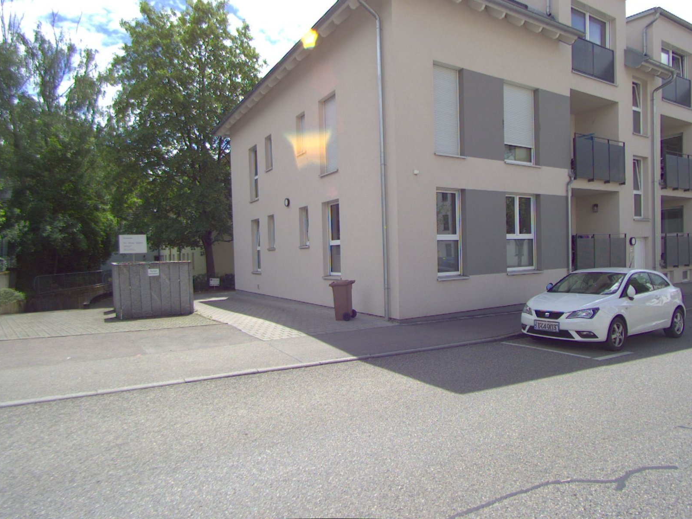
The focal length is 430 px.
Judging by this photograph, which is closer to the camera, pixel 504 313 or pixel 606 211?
pixel 504 313

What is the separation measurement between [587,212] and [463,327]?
938 centimetres

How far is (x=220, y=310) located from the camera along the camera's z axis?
471 inches

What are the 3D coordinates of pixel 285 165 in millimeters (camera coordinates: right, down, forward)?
(-2103, -3096, 14645)

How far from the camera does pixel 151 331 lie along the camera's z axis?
8179 millimetres

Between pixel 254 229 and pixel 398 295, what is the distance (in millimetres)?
10053

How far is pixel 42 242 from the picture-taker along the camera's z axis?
73.6 ft

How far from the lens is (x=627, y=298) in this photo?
8027 mm

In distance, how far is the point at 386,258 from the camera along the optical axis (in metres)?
9.97

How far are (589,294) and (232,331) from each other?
22.0ft

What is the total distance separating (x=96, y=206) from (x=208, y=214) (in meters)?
9.80

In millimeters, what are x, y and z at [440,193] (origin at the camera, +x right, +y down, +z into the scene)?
(2805, -1884, 12804)

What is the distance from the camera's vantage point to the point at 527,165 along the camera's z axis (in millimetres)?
12217

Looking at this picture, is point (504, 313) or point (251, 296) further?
point (251, 296)

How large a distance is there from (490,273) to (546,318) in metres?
3.56

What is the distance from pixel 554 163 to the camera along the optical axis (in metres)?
12.9

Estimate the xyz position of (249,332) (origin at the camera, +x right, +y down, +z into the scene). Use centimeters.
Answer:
(-189, 137, 828)

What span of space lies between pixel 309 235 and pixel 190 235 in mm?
15348

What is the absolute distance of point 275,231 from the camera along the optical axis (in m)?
15.6

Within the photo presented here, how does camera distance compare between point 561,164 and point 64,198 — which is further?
point 64,198

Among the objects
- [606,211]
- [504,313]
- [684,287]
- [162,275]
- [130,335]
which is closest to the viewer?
[130,335]

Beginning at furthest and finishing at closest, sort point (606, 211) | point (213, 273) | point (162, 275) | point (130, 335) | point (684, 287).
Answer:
point (213, 273) > point (684, 287) > point (606, 211) > point (162, 275) > point (130, 335)

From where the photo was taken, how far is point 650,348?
741 cm
